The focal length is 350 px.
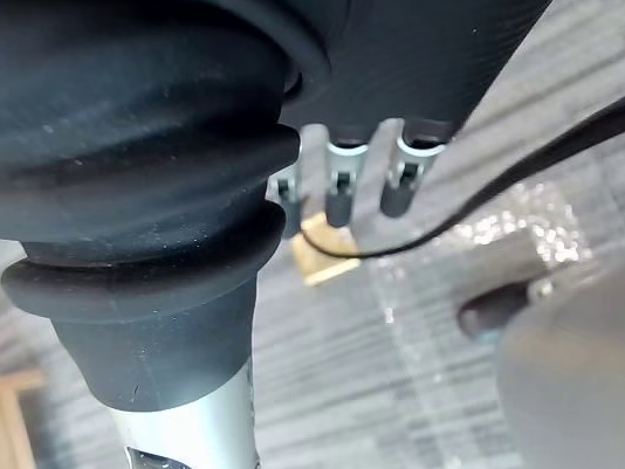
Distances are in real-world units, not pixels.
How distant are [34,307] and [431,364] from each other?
60.7 cm

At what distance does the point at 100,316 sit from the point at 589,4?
2.413 ft

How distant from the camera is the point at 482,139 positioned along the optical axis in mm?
568

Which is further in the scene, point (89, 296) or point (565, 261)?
point (565, 261)

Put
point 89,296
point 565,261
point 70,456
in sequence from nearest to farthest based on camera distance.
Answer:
point 89,296 < point 565,261 < point 70,456

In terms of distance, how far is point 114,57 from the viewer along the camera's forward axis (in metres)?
0.042

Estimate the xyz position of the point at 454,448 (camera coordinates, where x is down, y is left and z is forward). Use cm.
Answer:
(34.4, -22.8, 56.2)

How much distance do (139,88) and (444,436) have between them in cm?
66.9

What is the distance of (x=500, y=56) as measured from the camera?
0.076 meters

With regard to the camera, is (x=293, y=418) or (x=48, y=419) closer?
(x=293, y=418)

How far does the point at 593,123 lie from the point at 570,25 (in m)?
0.587

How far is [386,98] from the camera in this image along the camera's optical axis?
0.086 metres

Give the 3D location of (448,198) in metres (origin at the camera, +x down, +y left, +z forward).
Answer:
(-0.057, -0.218, 0.576)

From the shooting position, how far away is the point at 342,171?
156mm

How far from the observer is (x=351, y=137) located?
119 millimetres

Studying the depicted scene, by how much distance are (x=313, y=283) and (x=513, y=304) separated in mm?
319

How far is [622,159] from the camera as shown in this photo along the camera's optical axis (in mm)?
519

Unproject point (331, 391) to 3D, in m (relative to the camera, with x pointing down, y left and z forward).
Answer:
(0.285, -0.035, 0.632)

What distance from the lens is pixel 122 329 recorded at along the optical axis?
0.064m

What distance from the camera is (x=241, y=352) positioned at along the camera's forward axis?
0.080 meters

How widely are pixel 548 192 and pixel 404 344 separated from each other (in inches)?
12.73

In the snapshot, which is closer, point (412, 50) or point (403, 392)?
point (412, 50)

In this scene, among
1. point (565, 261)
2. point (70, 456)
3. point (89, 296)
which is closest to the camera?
point (89, 296)
